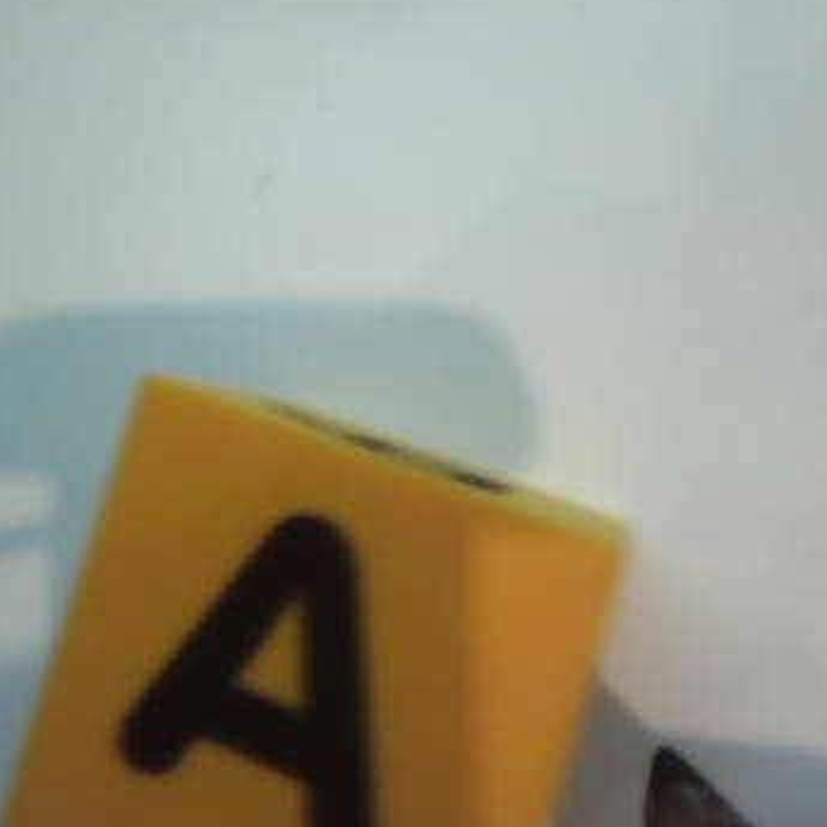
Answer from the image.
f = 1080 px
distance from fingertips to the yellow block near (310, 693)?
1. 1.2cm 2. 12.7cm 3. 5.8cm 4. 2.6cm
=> 1.
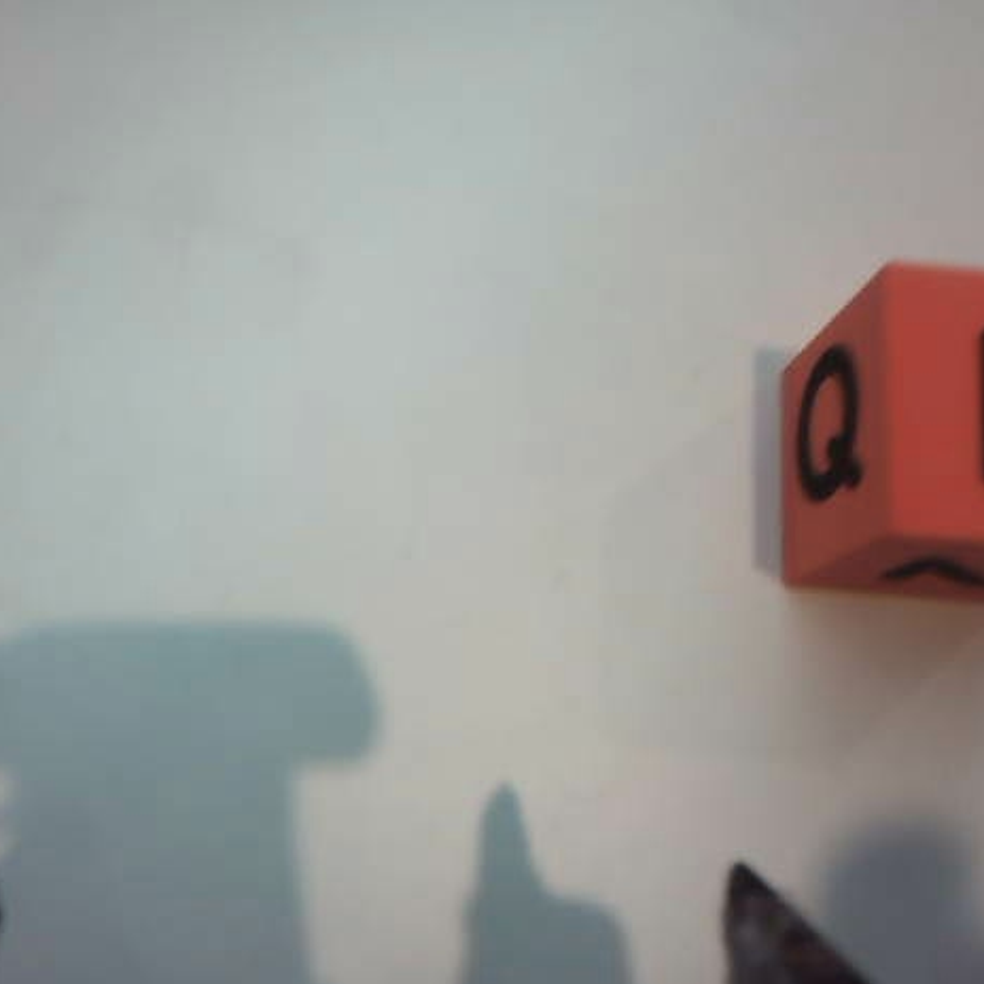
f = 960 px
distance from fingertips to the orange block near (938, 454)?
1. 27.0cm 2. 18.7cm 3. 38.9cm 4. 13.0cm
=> 4.
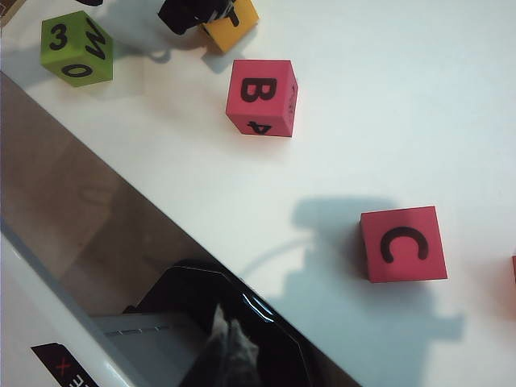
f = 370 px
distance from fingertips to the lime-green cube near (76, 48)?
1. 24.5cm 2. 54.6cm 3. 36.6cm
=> 3.
